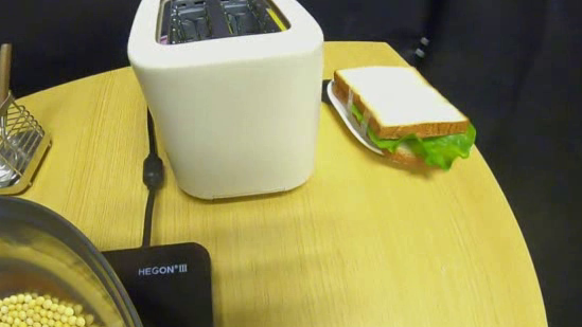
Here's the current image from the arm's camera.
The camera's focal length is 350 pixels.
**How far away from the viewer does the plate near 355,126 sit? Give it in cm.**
34.2

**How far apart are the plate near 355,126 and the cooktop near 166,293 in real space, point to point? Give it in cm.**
25.1

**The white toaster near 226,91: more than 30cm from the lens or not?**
No

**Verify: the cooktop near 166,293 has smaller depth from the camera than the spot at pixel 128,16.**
Yes

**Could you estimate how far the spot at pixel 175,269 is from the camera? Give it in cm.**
19.9

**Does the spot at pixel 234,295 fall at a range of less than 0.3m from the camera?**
Yes

